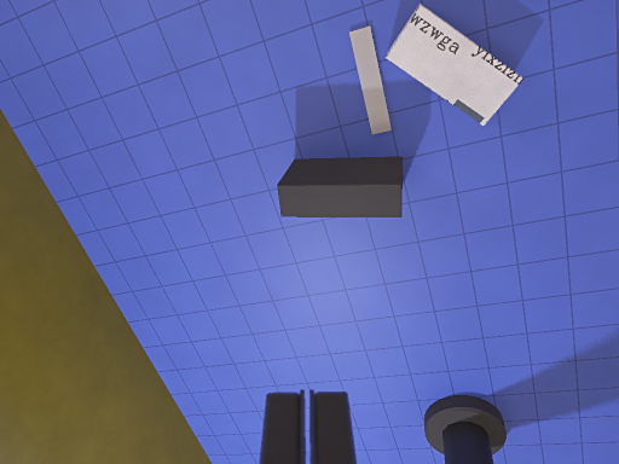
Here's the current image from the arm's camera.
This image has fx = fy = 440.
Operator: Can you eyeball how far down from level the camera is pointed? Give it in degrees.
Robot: 60
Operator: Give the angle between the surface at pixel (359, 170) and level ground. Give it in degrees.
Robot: 90
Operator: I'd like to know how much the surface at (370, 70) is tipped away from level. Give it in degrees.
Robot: 0
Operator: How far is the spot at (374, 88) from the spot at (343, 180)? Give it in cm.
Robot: 8.2
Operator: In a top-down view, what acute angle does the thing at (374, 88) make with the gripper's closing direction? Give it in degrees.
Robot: 74
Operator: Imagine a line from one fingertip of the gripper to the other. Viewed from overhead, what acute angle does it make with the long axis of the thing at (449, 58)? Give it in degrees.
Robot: 32
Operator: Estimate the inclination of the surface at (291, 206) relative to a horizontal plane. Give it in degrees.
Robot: 0
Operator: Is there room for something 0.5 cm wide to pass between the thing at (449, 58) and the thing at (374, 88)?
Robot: yep
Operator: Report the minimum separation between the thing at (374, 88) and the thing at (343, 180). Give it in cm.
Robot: 2.1
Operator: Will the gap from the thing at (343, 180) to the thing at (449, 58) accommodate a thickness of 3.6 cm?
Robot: yep
